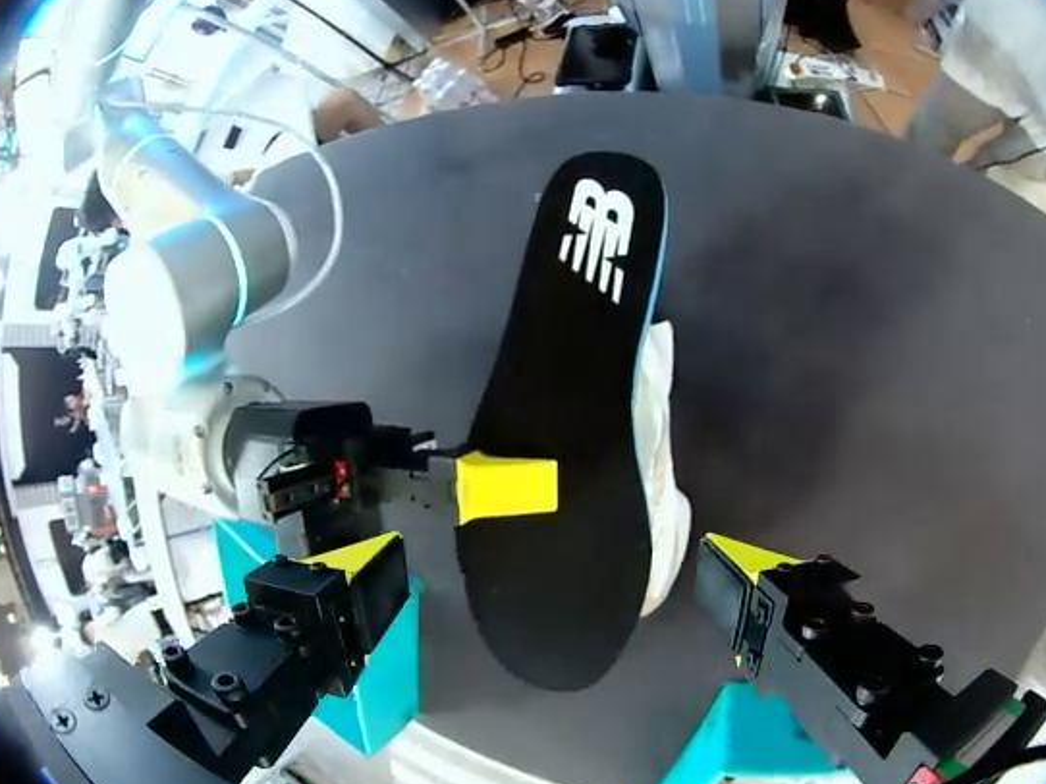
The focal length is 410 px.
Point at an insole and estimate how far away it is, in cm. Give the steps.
Pixel: (554, 584)
Edges: (475, 416), (631, 424)
Apparent size = √((631 − 475)² + (424 − 416)²) = 156 px
True size ≈ 6.5 cm
Distance from the camera = focal length × true size ÷ apparent size = 410 × 6.5 ÷ 156 = 17.1 cm
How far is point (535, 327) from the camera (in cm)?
16.9
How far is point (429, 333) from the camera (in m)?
0.469
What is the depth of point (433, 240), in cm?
46.9
